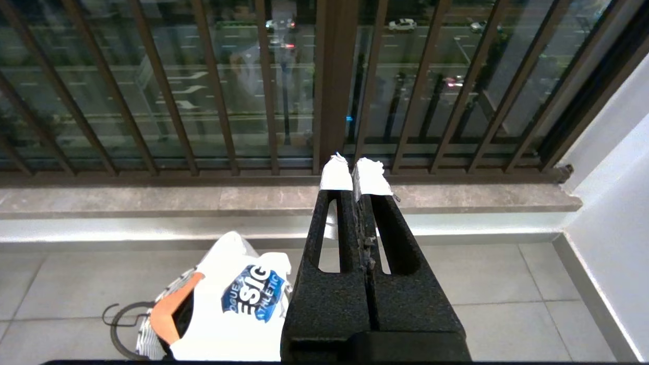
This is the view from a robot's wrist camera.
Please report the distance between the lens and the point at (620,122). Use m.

0.907

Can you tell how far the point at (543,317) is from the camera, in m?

1.128

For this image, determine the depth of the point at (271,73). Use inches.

32.2

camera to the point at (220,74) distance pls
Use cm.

82.7

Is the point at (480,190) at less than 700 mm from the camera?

no

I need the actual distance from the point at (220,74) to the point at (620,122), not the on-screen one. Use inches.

41.5

